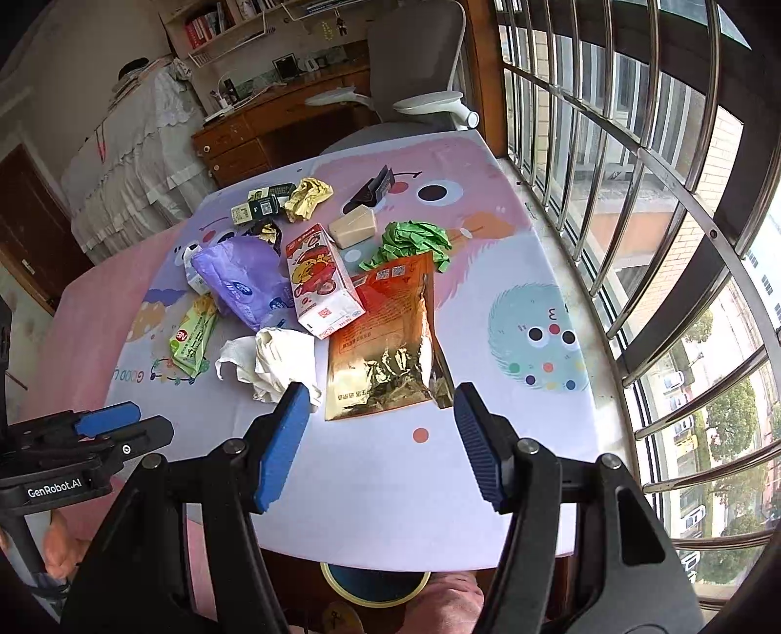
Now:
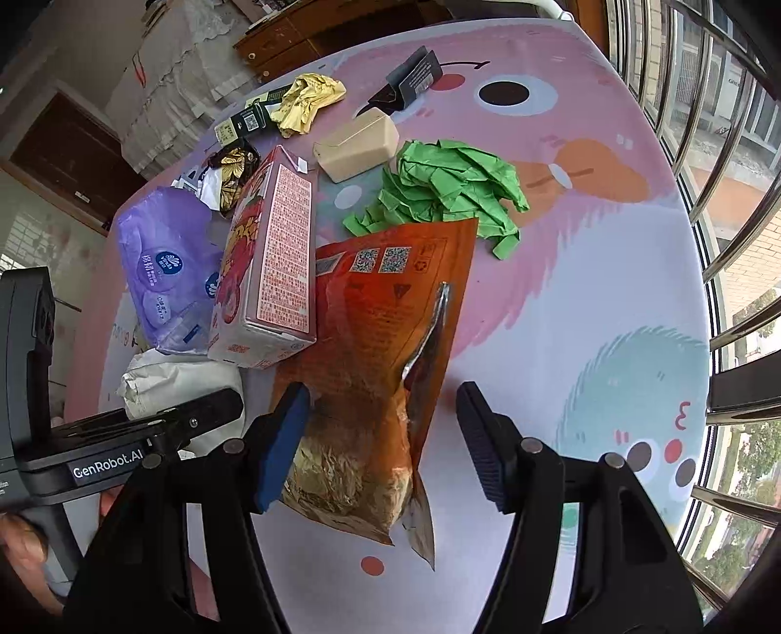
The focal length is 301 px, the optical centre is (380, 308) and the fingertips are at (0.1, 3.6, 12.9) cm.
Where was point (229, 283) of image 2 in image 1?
[314, 282]
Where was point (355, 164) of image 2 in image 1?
[355, 237]
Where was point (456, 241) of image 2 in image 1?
[422, 261]
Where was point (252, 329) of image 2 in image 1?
[343, 296]
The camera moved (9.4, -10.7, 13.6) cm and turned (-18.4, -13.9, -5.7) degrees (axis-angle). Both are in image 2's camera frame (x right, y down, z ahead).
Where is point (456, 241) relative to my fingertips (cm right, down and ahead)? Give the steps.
Match in image 1: (422, 261)
Lens distortion: small
With the camera's turn undone = (422, 261) rotated by (18.4, 13.9, 5.7) degrees = (522, 154)
Disparity in y = 154 − 241 = -87 px
Pixels from centre = 154 − 308 = -154 px
Depth = (focal length × move down − pixels from centre × move ahead) ÷ disparity = (301 × (-10.7) − (-154) × 13.6) ÷ (-87) = (-3220.7 − (-2094.4)) ÷ (-87) = -1126.3 ÷ (-87) = 12.9 cm
Right of the camera ≈ 3.4 cm
Down from the camera ≈ -3.0 cm
Offset = (right, down, depth) − fingertips = (3.4, -3.0, 12.9) − (0.1, 3.6, 12.9) = (3.3, -6.6, 0.0) cm
Would the fingertips close on that exact spot? no
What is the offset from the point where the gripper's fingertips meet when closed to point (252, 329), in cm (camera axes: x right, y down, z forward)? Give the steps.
Match in image 1: (343, 296)
Lens distortion: small
With the camera's turn undone = (343, 296) rotated by (18.4, 13.9, 5.7) degrees = (424, 194)
Disparity in x = 424 − 252 = 172 px
Pixels from centre = 424 − 380 = 44 px
Depth = (focal length × move right − pixels from centre × move ahead) ÷ disparity = (301 × 9.4 − 44 × 13.6) ÷ 172 = (2829.4 − 598.4) ÷ 172 = 2231 ÷ 172 = 13.0 cm
Right of the camera ≈ -5.9 cm
Down from the camera ≈ 1.0 cm
Offset = (right, down, depth) − fingertips = (-5.9, 1.0, 13.0) − (0.1, 3.6, 12.9) = (-6.0, -2.6, 0.1) cm
Would the fingertips close on that exact spot? no
